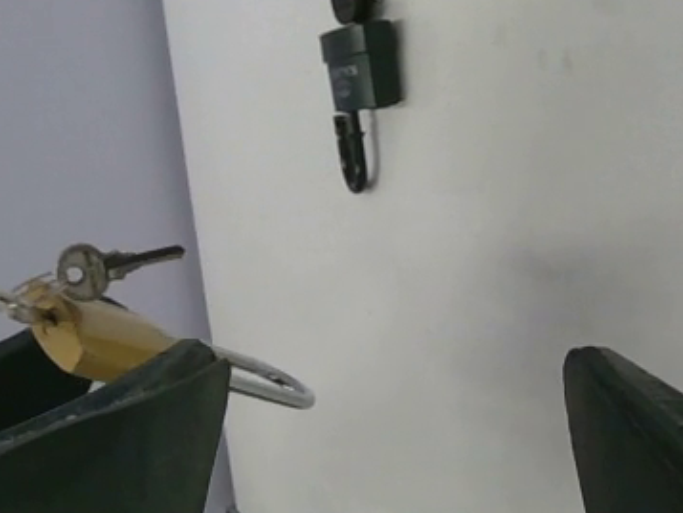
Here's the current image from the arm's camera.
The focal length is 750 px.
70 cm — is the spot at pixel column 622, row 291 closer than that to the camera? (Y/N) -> Y
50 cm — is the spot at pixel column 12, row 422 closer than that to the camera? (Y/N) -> Y
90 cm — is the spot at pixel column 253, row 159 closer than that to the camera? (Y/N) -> Y
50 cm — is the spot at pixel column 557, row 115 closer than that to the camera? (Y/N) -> Y
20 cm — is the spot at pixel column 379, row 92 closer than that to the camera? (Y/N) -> N
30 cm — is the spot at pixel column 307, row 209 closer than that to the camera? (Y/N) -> N
